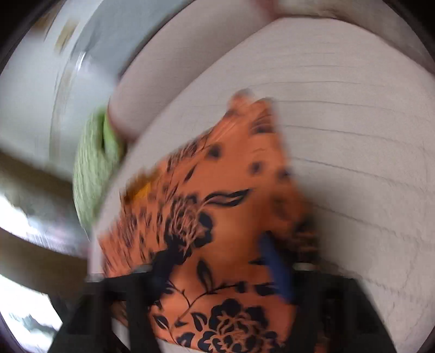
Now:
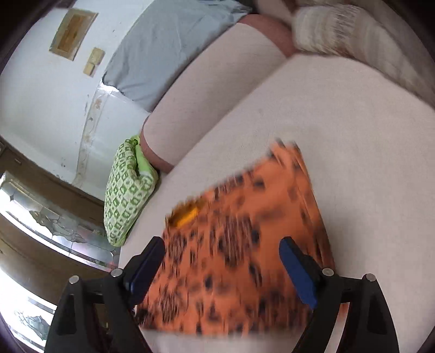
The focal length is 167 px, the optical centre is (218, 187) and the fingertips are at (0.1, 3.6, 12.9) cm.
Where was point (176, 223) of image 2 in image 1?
[132, 200]
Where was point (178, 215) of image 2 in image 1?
[132, 191]
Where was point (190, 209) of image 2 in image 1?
[143, 183]
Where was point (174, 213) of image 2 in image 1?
[127, 188]
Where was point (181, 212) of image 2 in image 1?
[134, 187]
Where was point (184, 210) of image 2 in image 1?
[137, 185]
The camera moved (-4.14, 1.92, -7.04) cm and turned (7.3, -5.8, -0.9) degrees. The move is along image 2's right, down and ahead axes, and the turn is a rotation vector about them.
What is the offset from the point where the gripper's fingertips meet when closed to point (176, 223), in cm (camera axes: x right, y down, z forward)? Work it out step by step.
In image 1: (132, 200)
Lens distortion: too large to triangulate
Depth by eye ≈ 35.7 cm
Right of the camera ≈ -9.3 cm
Down from the camera ≈ 8.0 cm
Offset = (right, down, depth) - fingertips = (-9.3, 8.0, 35.7) - (0.1, 3.6, 12.9) = (-9.4, 4.4, 22.8) cm
Would the fingertips close on that exact spot? no
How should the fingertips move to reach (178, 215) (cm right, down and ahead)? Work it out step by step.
In image 1: (132, 191)
Lens distortion: too large to triangulate
Depth by eye ≈ 36.0 cm
Right of the camera ≈ -8.8 cm
Down from the camera ≈ 6.2 cm
Offset = (right, down, depth) - fingertips = (-8.8, 6.2, 36.0) - (0.1, 3.6, 12.9) = (-8.9, 2.6, 23.1) cm
Would the fingertips close on that exact spot? no
